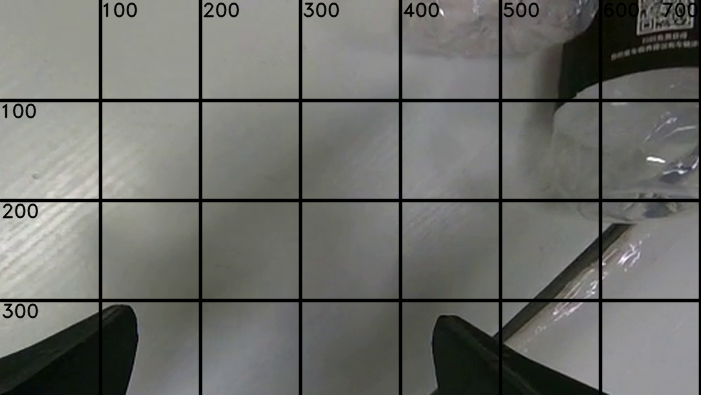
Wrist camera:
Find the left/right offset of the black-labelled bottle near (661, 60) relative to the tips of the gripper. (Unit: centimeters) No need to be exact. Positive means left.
-11
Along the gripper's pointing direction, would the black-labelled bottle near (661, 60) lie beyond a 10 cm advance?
no
